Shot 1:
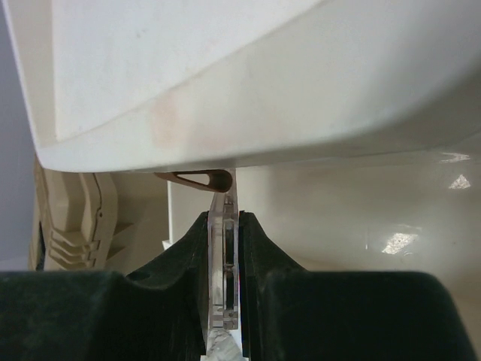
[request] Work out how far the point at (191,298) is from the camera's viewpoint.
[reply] The camera is 7.0 cm from the point at (191,298).
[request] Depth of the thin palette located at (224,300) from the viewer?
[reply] Close to 11.3 cm.
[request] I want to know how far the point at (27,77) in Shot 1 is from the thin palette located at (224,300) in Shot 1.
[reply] Best guess: 21.4 cm.
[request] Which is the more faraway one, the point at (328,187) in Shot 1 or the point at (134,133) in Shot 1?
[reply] The point at (328,187) in Shot 1 is further away.
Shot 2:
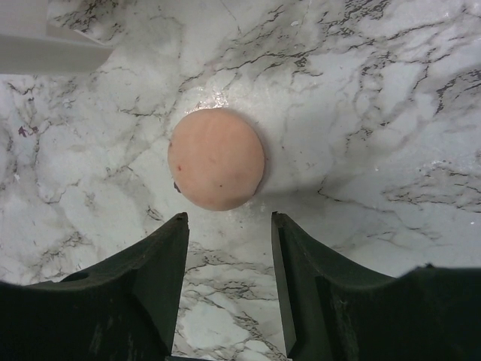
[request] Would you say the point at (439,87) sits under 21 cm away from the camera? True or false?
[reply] true
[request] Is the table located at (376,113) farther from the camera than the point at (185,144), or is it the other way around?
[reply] My answer is the point at (185,144).
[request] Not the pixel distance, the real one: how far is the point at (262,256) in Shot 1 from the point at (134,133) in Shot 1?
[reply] The distance is about 5.1 cm.
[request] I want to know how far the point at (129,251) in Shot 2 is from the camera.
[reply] The camera is 9.7 cm from the point at (129,251) in Shot 2.
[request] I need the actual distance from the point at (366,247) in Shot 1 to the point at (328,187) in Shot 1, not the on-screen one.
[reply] That's roughly 4.8 cm.
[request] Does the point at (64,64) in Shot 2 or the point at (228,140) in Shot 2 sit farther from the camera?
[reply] The point at (228,140) in Shot 2 sits farther back.
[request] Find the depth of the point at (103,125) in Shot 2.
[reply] The camera is 20.3 cm from the point at (103,125) in Shot 2.
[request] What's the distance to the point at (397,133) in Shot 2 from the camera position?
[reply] Estimated at 13.6 cm.
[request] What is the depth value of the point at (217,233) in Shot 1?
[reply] I'd estimate 11.7 cm.
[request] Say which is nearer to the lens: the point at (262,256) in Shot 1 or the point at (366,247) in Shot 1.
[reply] The point at (262,256) in Shot 1, it seems.
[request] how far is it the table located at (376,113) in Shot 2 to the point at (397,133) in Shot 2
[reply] Around 1.3 cm.
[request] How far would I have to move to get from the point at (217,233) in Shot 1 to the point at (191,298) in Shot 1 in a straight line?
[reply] About 4.8 cm, straight-line.
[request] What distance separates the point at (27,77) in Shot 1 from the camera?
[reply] It's 20.9 cm away.
